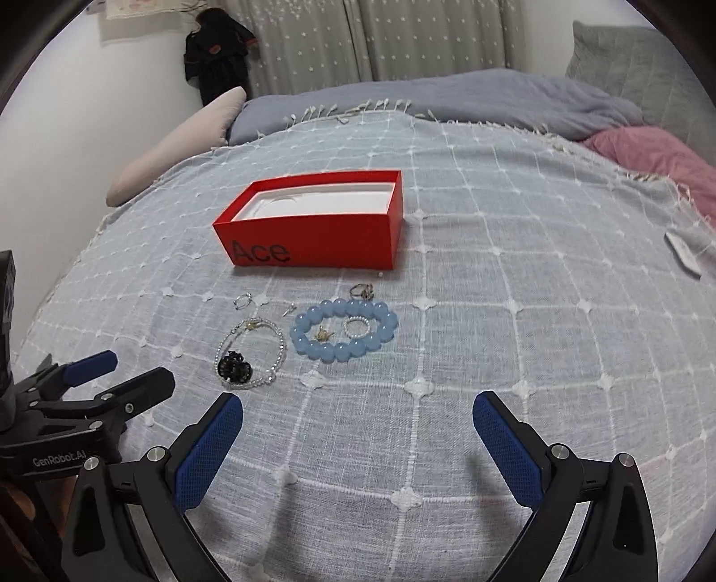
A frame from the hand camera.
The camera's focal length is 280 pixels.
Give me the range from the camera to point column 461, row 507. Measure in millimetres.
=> 117 mm
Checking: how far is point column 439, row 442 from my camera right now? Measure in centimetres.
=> 14.3 cm
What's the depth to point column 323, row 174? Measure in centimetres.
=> 26.8 cm
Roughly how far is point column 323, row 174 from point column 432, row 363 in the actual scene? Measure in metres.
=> 0.222 m
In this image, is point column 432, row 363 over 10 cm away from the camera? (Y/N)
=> Y
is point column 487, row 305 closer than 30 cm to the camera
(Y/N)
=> Y
